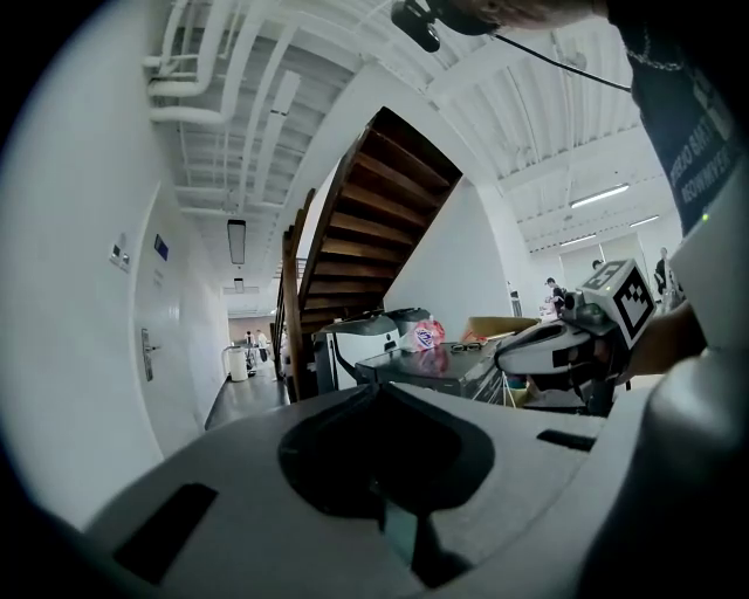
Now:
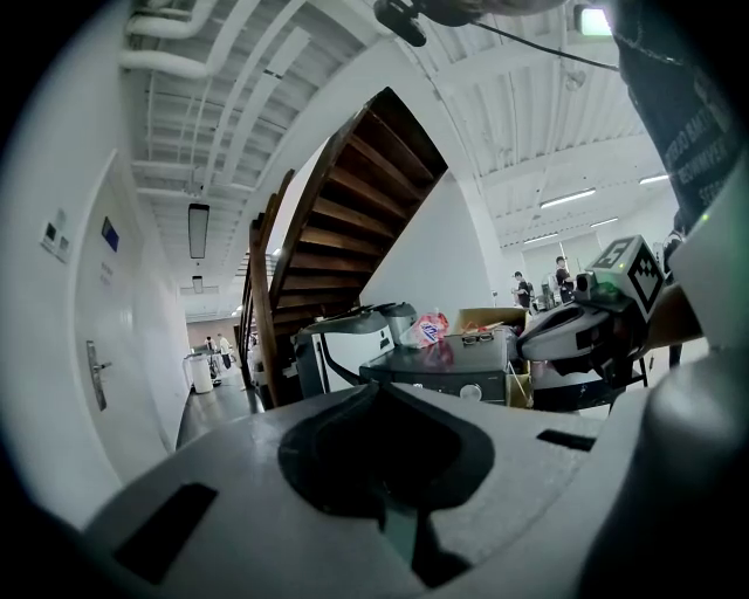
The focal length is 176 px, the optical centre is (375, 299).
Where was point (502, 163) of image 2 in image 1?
[523, 162]
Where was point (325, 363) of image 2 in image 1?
[336, 360]
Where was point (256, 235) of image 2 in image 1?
[288, 245]
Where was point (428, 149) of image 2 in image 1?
[439, 157]
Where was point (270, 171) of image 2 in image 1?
[295, 189]
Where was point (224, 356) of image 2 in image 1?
[261, 350]
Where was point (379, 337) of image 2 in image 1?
[385, 340]
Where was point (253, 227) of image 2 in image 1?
[285, 237]
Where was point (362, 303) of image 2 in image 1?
[382, 307]
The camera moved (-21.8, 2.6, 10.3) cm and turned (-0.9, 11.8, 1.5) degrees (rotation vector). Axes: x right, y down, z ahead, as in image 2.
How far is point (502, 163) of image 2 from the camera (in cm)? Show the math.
Same point in image 1: (523, 162)
Lens distortion: too large to triangulate
Estimated depth ≈ 169.9 cm
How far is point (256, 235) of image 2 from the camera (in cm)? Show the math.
Same point in image 1: (288, 245)
Lens distortion: too large to triangulate
Estimated depth ≈ 173.9 cm
